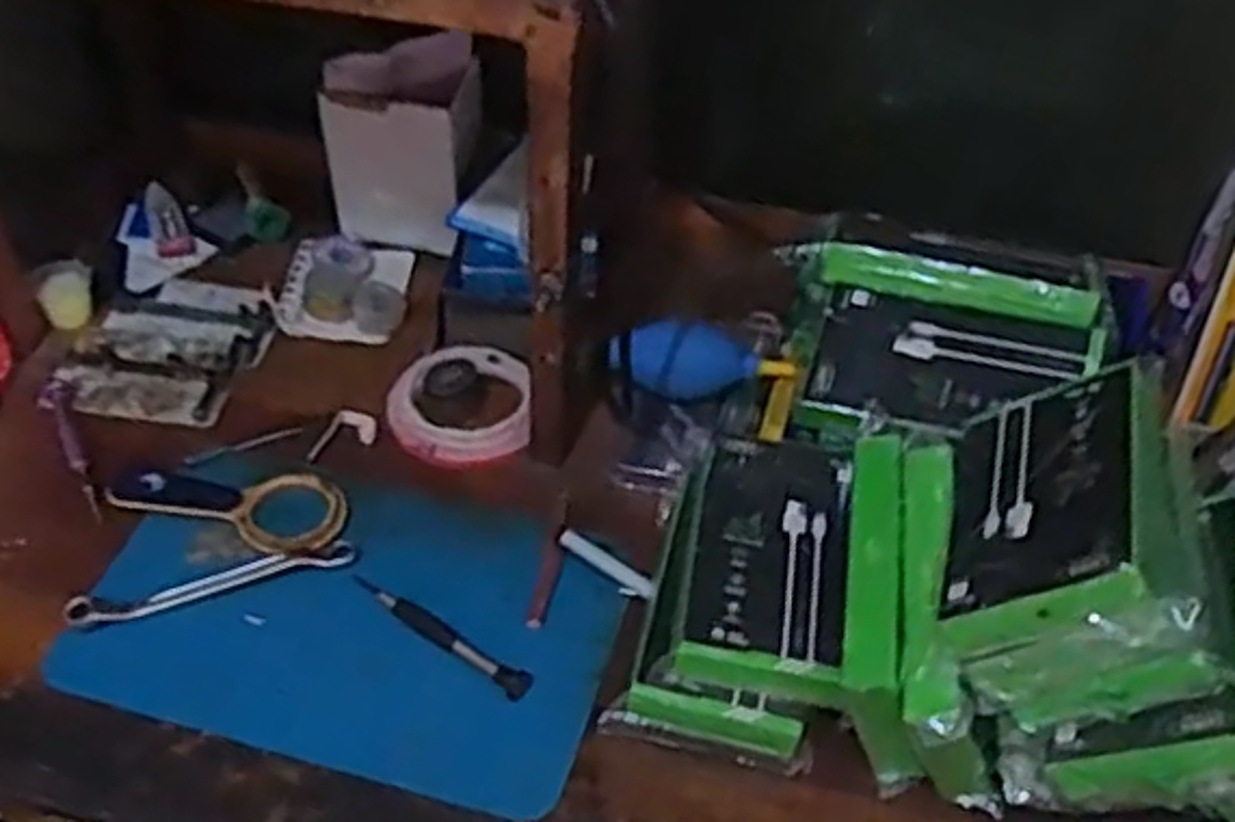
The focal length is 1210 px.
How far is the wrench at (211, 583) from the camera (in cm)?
69.5
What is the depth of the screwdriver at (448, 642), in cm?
67.8
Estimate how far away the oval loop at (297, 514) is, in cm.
73.2
